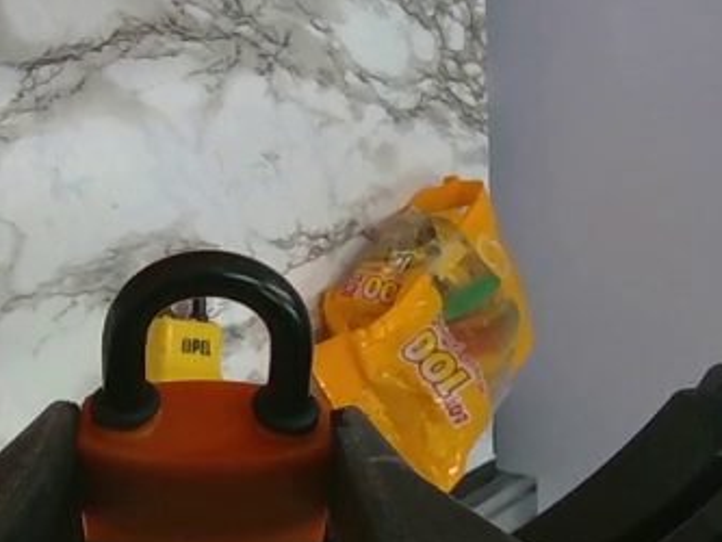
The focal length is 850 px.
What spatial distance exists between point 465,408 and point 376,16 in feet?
0.86

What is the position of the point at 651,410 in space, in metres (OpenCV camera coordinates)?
(0.225, 0.111, 0.694)

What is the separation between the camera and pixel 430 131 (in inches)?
24.81

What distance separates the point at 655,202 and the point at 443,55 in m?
0.19

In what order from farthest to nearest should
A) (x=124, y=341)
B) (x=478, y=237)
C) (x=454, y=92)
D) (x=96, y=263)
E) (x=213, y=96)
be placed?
(x=454, y=92) > (x=478, y=237) > (x=213, y=96) > (x=96, y=263) > (x=124, y=341)

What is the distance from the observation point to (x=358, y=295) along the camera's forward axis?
1.732 feet

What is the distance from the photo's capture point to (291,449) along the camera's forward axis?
0.13 m

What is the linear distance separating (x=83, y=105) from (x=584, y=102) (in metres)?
0.42

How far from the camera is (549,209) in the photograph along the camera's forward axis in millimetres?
721

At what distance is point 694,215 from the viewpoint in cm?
65.5

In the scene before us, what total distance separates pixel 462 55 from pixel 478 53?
22mm

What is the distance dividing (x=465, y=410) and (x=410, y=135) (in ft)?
0.66

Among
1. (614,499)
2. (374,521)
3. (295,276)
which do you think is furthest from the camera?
(295,276)

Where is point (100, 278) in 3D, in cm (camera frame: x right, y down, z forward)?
(-12.9, 0.4, 40.8)

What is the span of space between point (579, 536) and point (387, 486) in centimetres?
7.9

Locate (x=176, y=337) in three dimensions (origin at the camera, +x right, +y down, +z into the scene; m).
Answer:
(-0.092, 0.033, 0.414)

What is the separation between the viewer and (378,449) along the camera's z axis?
4.80 inches

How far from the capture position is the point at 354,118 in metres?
0.56

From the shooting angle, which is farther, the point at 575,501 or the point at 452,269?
the point at 452,269

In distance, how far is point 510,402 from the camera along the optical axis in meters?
0.77

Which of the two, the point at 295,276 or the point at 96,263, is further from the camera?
the point at 295,276

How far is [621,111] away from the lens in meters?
0.68

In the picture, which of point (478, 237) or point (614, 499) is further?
point (478, 237)
